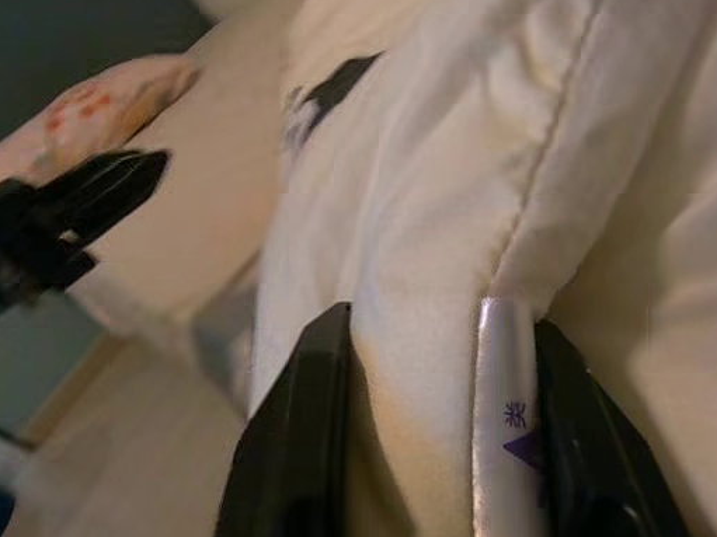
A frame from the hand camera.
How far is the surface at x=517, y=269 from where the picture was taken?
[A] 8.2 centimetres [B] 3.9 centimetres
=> [A] 8.2 centimetres
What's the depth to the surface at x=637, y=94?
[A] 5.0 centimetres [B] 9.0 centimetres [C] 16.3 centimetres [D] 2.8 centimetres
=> [B] 9.0 centimetres
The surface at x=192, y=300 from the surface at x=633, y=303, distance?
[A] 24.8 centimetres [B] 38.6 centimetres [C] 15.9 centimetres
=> [B] 38.6 centimetres
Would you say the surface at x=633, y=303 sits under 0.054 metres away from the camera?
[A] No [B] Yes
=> [A] No
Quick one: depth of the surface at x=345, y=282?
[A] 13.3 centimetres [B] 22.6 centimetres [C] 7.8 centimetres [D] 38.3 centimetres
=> [A] 13.3 centimetres
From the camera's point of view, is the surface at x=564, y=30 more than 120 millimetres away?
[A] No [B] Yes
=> [A] No
